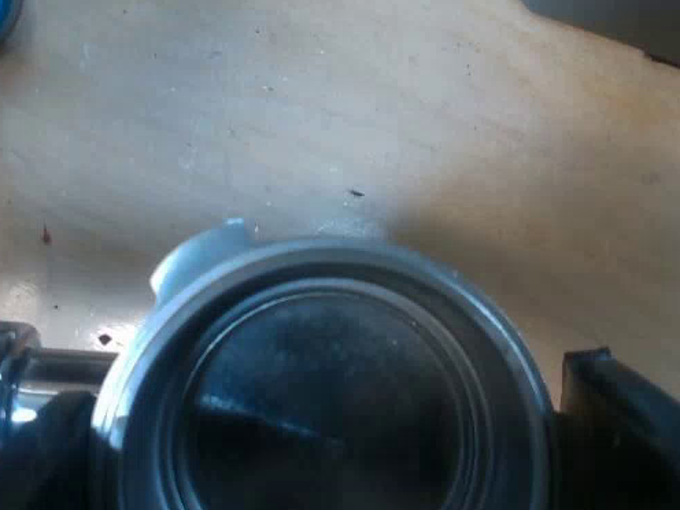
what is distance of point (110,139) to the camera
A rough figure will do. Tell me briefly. Estimated at 0.27 m.
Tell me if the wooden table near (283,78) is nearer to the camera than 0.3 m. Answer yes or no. yes
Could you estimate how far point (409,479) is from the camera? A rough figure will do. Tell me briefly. Approximately 0.12 m.
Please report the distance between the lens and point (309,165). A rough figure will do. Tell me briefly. Somewhere near 0.26 m.
